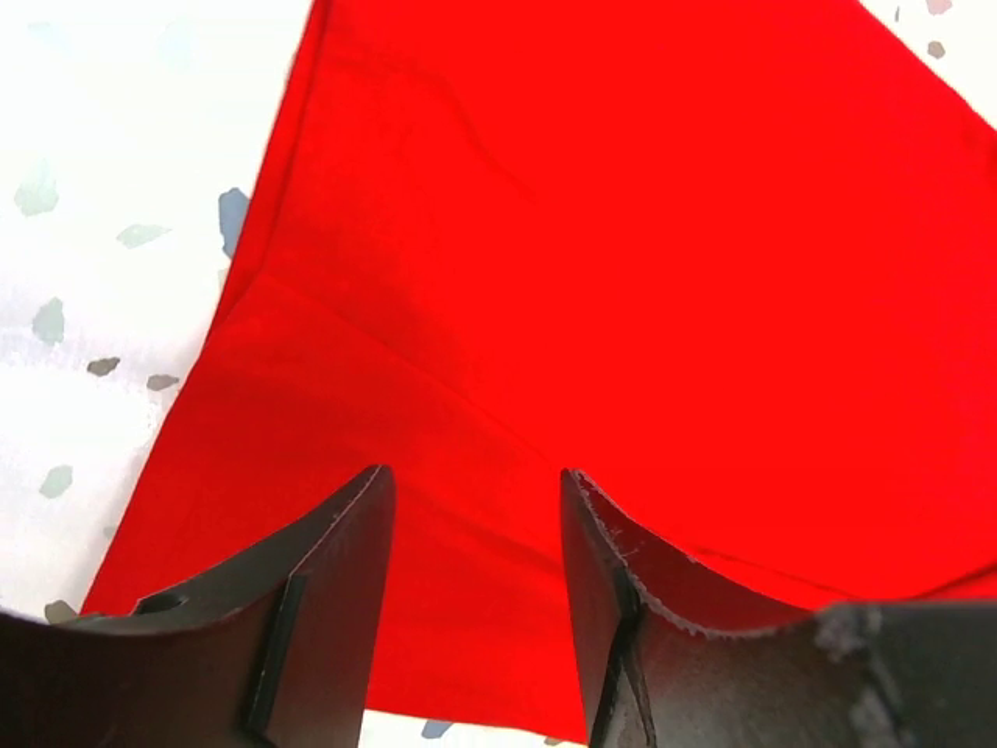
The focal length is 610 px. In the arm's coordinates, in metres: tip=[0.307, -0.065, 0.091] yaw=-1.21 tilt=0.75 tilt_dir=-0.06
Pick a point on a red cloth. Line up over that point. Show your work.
Red cloth: pixel (665, 248)
Where the gripper would land: (406, 411)
Gap right in the picture ≈ 0.110 m
Gap up in the picture ≈ 0.060 m
Picture right, in the arm's axes = (cos(yaw), sin(yaw)) = (cos(-1.21), sin(-1.21)) = (0.353, -0.936)
Picture up, in the arm's axes = (-sin(yaw), cos(yaw)) = (0.936, 0.353)
Move = gap right * picture right + gap up * picture up = 0.110 * (0.353, -0.936) + 0.060 * (0.936, 0.353) = (0.095, -0.082) m
New position = tip + move = (0.307, -0.065) + (0.095, -0.082) = (0.402, -0.147) m
Distance to move = sqrt(0.095^2 + (-0.082)^2) = 0.125 m
Lined up before moving (within 0.02 m)? 0.125 >= 0.02, so no
